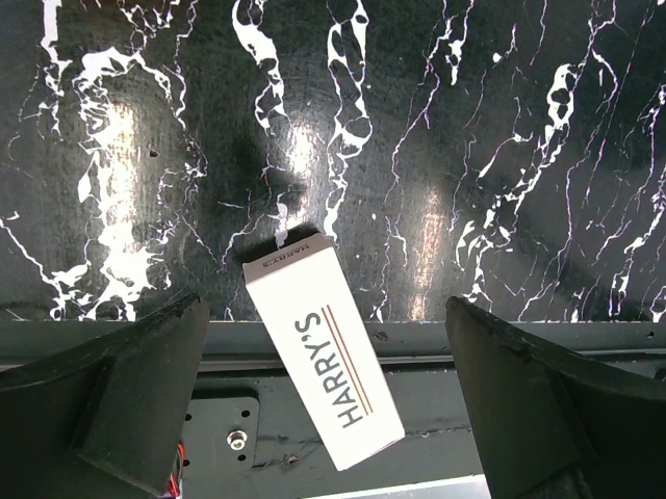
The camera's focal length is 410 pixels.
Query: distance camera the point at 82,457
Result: Close to 7.3 cm.
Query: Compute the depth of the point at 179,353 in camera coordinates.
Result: Around 12.0 cm.
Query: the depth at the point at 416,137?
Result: Somewhere near 27.1 cm.
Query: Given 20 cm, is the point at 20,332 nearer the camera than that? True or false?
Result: False
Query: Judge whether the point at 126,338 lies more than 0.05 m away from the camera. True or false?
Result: True
